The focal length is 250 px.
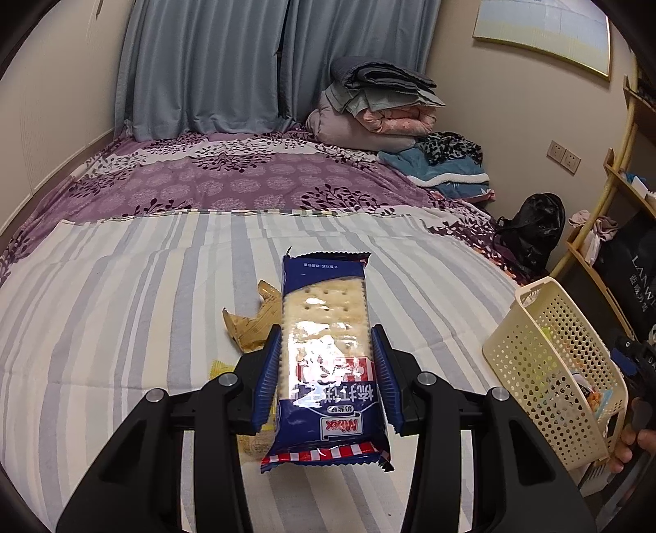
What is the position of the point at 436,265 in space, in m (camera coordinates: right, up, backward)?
(0.222, 0.008, -0.469)

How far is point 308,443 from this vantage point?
0.263 feet

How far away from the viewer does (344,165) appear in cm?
103.8

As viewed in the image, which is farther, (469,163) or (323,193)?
(469,163)

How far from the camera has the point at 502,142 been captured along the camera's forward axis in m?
0.937

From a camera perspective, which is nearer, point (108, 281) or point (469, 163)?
point (108, 281)

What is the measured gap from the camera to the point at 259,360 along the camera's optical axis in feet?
0.294

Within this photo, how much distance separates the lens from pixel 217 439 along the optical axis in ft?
0.163

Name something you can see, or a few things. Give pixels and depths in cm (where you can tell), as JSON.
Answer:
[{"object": "yellow packet", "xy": [222, 369]}, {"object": "tan wrapper", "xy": [252, 324], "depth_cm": 24.2}, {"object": "blue cracker pack", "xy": [326, 353], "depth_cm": 10.7}]

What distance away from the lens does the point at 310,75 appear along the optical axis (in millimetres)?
1142

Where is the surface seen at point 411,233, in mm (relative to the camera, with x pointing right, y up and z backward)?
(249, 105, -699)

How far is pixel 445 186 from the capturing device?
1.041 m

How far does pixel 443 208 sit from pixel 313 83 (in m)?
1.044

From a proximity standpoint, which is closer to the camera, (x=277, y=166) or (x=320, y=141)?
(x=277, y=166)

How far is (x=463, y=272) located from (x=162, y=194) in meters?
0.829

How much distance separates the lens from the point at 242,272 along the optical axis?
363 millimetres

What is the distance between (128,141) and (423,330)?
5.102 feet

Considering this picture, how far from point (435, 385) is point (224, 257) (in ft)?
1.235
